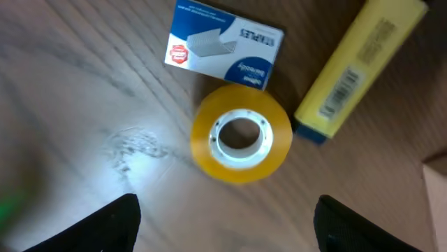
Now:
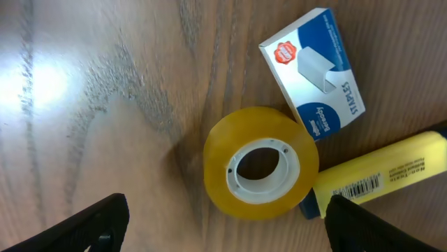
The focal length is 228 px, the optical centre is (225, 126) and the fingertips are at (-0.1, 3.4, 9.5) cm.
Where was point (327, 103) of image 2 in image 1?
[242, 57]
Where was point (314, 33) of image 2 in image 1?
[184, 23]
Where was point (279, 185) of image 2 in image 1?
[264, 138]
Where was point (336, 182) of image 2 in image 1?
[315, 102]
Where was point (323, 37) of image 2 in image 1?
[192, 19]
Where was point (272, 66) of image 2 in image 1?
[182, 68]
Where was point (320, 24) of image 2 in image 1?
[183, 13]
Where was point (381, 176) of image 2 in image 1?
[353, 67]
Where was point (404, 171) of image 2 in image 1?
[372, 44]
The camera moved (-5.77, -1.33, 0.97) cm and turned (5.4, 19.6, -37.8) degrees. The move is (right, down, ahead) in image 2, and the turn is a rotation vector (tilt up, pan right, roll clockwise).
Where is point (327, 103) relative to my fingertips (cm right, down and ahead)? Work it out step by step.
Same point in image 1: (242, 57)
Lens distortion: small
Without the rotation = (242, 57) rotated by (-5.4, -19.6, 37.8) degrees = (201, 78)
Parallax in x = 201 − 327 = -126 px
Pixels from centre = 201 − 225 = -24 px
Depth = (focal length × move right − pixels from centre × move ahead) / parallax = (228 × (-5.77) − (-24) × 0.97) / (-126) = (-1315.56 − (-23.28)) / (-126) = -1292.28 / (-126) = 10.3 cm
Right of the camera = (x − centre x) × depth / focal length = (327 − 225) × 10.3 / 228 = 4.6 cm
Down from the camera = (y − centre y) × depth / focal length = (103 − 126) × 10.3 / 228 = -1.0 cm
Offset = (right, down, depth) − fingertips = (4.6, -1.0, 10.3) − (-0.1, 3.4, 9.5) = (4.7, -4.4, 0.8) cm
If I closed now, would that point be between the fingertips? no
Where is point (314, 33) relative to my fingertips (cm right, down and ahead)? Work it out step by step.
Same point in image 1: (184, 23)
Lens distortion: small
Without the rotation = (184, 23) rotated by (-5.4, -19.6, 37.8) degrees = (176, 12)
Parallax in x = 176 − 314 = -138 px
Pixels from centre = 176 − 225 = -49 px
Depth = (focal length × move right − pixels from centre × move ahead) / parallax = (228 × (-5.77) − (-49) × 0.97) / (-138) = (-1315.56 − (-47.53)) / (-138) = -1268.03 / (-138) = 9.2 cm
Right of the camera = (x − centre x) × depth / focal length = (314 − 225) × 9.2 / 228 = 3.6 cm
Down from the camera = (y − centre y) × depth / focal length = (33 − 126) × 9.2 / 228 = -3.8 cm
Offset = (right, down, depth) − fingertips = (3.6, -3.8, 9.2) − (-0.1, 3.4, 9.5) = (3.7, -7.2, -0.3) cm
If I closed now, would that point be between the fingertips? no
